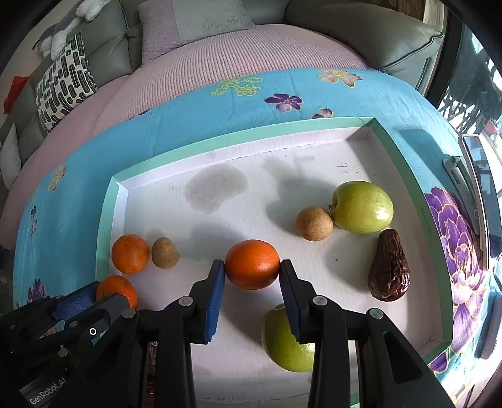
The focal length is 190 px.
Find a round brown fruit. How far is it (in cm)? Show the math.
Pixel: (314, 223)
Edge pixels: (305, 208), (321, 240)
Size in the image = √((321 − 305)² + (240 − 208)²) = 36 px
True size ≈ 2.5 cm
Depth = focal length × true size / size in the image = 190 × 2.5 / 36 = 13.2 cm
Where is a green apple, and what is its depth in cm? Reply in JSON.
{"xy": [362, 207], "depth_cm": 11.1}
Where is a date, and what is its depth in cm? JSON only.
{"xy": [389, 270], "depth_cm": 9.8}
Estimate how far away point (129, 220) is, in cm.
17.7
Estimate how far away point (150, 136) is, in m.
0.23
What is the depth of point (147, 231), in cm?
16.8
